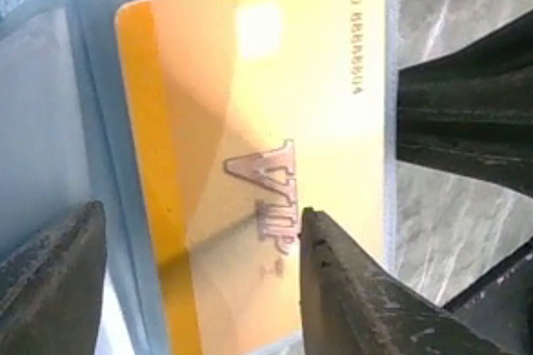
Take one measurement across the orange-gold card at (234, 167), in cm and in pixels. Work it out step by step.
Actual span ~ 4.9 cm
Opposite edges: (142, 183), (384, 142)
Span in the image = sqrt((384 - 142)**2 + (183 - 142)**2) = 245 px
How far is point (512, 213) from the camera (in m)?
0.367
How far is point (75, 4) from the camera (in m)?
0.135
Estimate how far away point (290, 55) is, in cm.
14.3
